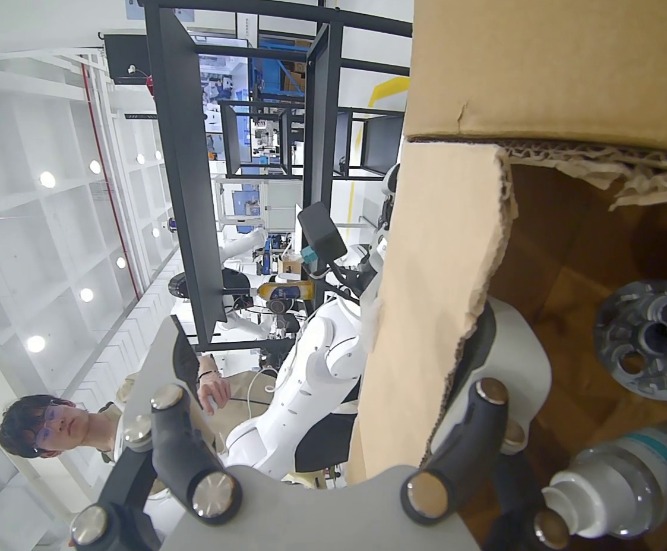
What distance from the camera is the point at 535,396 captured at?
0.074 meters

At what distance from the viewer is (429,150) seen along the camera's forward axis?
14.6 centimetres

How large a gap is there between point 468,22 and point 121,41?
156.62 inches

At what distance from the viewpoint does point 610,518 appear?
0.327 ft

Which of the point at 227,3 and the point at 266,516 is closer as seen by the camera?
the point at 266,516

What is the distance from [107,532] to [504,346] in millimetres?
108

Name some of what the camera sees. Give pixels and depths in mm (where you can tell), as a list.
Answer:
- bottle (622,483): 106 mm
- grey metal disc (654,348)

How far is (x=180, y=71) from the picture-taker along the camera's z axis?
1.967 ft

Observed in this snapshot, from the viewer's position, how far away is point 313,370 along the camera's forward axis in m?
0.387

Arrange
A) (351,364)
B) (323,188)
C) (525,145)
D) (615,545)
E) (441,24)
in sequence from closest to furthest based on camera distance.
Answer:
(525,145), (441,24), (615,545), (351,364), (323,188)

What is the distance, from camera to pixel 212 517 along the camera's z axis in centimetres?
5.3

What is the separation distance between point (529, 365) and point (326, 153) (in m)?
0.633

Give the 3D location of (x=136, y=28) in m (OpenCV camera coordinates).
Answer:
(-1.899, -2.381, 2.647)

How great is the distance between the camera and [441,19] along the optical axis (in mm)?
127

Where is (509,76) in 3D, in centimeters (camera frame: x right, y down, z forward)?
(5.8, -6.6, 9.3)

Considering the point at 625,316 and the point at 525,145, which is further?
the point at 625,316

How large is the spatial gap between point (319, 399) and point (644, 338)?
14.35 inches

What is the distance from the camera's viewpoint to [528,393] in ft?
0.244
